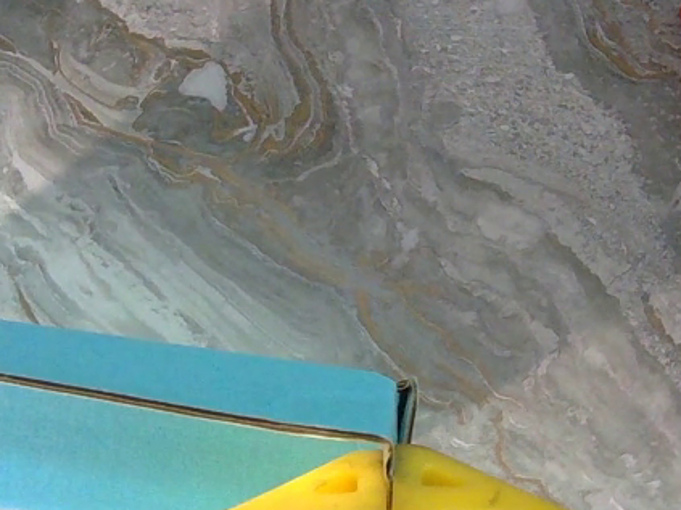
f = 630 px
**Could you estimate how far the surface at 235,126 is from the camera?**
It's 25.4 centimetres away.

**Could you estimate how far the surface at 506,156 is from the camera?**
It's 23.7 centimetres away.

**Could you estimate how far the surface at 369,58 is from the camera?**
It's 25.1 centimetres away.

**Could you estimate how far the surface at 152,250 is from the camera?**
It's 25.0 centimetres away.

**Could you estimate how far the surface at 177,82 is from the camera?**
It's 26.1 centimetres away.

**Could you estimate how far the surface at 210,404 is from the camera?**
It's 9.6 centimetres away.

